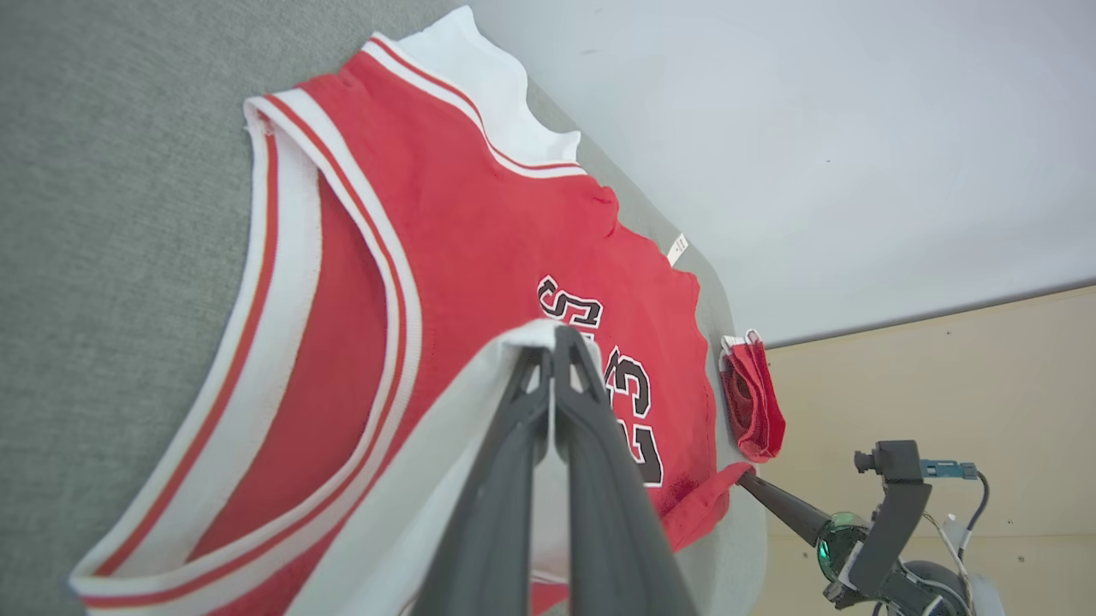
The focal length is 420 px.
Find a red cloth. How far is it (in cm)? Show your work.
Pixel: (759, 424)
Edges: (734, 339), (768, 458)
Span in the image = √((768 − 734)² + (458 − 339)²) = 124 px
Actual span ≈ 13.6 cm
Distance = focal length × actual span ÷ span in the image = 420 × 13.6 ÷ 124 = 46.1 cm
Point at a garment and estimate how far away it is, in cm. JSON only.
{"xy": [439, 236], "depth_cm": 19.3}
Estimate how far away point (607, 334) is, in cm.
29.0
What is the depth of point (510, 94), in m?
0.279
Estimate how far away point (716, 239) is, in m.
0.794
